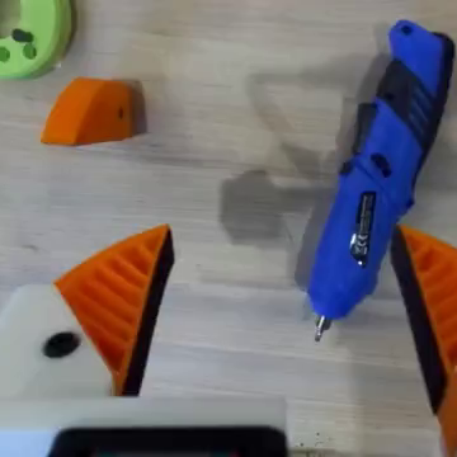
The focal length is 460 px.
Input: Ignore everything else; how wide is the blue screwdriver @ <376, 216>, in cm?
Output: 5.3 centimeters
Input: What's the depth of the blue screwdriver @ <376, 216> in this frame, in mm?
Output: 305 millimeters
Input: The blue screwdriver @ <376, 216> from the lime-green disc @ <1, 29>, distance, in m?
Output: 0.292 meters
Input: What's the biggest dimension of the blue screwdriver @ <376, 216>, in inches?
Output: 7.8 inches
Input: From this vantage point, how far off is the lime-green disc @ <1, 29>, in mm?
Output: 327 millimeters
